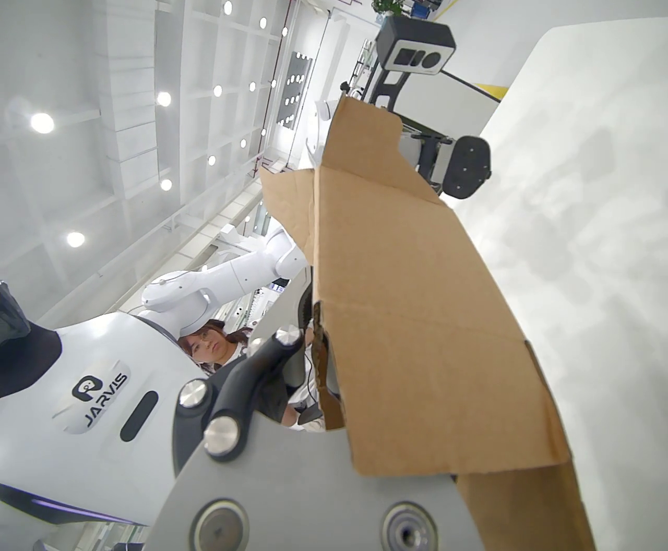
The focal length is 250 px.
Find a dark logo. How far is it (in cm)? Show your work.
Position in the image: (82, 391)
Opposite edges: (78, 398), (95, 377)
Apparent size = √((95 - 78)² + (398 - 377)²) = 27 px
Physical size ≈ 3.1 cm
Distance = focal length · physical size / apparent size = 250 · 3.1 / 27 = 28.7 cm
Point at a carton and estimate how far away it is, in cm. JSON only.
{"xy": [441, 383], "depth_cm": 6.0}
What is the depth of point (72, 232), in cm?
353.1
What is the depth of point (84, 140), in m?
3.390
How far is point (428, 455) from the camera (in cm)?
5.1
